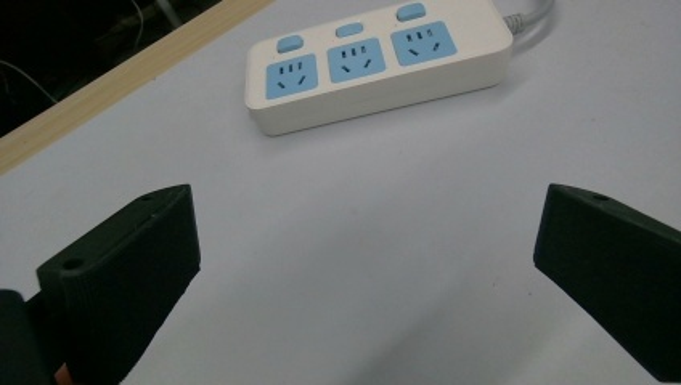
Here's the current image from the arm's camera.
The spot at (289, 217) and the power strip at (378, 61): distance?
10.9 centimetres
